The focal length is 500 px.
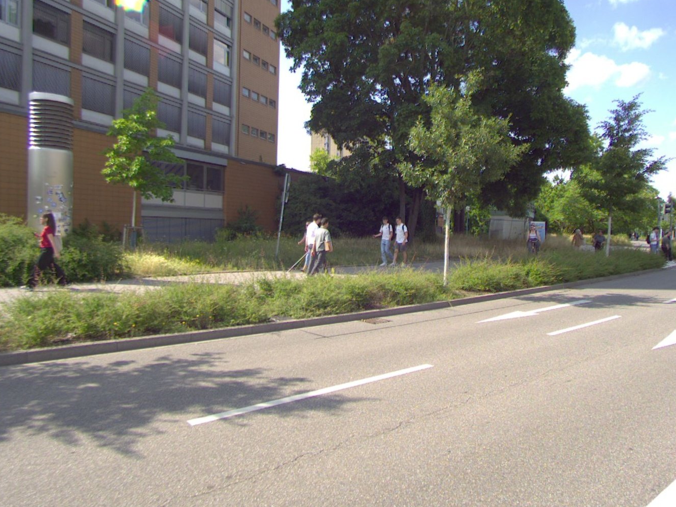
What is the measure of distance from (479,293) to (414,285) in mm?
2308

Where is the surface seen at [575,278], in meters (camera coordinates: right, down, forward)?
(7.59, 0.77, 16.00)

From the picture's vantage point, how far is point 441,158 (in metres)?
12.1

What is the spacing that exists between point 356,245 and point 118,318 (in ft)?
55.4

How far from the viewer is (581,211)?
55.0 m

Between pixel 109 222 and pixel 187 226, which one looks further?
pixel 187 226

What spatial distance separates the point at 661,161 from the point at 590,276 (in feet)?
22.1

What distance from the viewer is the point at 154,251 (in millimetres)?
16157

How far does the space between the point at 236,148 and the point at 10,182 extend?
3228 cm

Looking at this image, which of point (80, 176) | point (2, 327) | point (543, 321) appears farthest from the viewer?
point (80, 176)

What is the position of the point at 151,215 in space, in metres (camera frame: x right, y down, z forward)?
(-8.68, -1.73, 23.51)

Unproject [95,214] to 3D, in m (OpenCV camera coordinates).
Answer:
(-10.00, -1.55, 20.82)

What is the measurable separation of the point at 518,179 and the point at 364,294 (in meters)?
18.3

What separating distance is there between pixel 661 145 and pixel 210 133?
120ft

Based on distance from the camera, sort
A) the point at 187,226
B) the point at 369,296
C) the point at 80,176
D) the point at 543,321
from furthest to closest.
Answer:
the point at 187,226 > the point at 80,176 > the point at 369,296 > the point at 543,321

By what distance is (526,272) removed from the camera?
584 inches

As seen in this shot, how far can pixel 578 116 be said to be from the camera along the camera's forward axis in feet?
75.4

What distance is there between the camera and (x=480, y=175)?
40.8 ft

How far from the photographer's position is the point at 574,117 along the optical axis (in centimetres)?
2311

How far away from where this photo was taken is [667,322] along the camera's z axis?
347 inches

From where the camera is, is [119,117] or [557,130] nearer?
[119,117]

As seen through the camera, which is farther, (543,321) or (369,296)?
(369,296)

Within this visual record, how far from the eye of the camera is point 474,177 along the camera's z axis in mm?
12299
